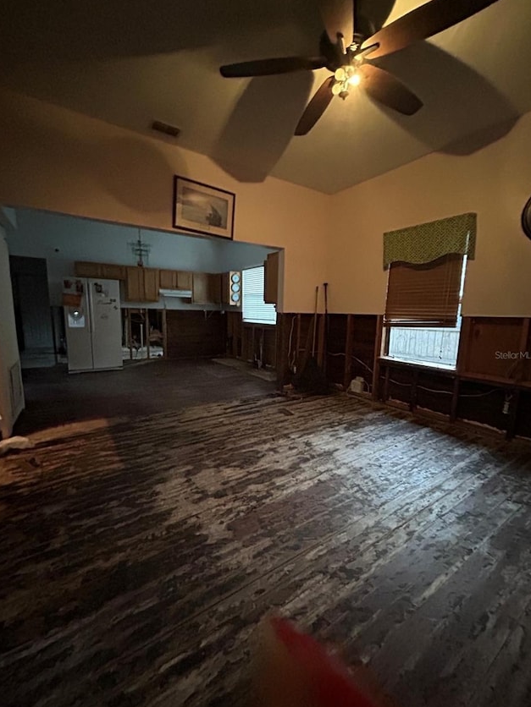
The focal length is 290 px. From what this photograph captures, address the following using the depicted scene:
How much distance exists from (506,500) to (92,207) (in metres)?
4.44

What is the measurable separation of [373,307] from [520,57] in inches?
101

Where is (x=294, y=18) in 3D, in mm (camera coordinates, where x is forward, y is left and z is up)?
(1945, -191, 2219)

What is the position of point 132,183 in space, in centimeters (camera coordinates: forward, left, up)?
(324, 146, 188)

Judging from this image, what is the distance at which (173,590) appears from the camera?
1339mm

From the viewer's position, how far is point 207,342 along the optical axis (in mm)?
8369

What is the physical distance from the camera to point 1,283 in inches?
119

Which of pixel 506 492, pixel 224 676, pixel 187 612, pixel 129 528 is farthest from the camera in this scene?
pixel 506 492

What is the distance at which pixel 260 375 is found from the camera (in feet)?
19.9

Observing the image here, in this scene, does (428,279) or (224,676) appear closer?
(224,676)

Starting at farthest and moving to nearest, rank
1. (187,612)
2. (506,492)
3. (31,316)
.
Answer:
(31,316)
(506,492)
(187,612)

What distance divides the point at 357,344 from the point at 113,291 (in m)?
4.94

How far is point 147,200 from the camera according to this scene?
3.34 metres

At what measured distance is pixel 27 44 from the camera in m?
2.15

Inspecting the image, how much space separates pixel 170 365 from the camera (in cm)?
694

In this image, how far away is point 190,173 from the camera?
3551 millimetres

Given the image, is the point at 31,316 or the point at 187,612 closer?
the point at 187,612

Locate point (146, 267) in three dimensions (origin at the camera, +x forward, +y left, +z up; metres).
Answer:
(7.43, 3.02, 2.17)

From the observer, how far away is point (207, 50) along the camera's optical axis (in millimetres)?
2188

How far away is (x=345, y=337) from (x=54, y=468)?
12.8 feet

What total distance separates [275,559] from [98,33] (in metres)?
3.59

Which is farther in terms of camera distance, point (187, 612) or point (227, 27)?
point (227, 27)

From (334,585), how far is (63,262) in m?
7.88
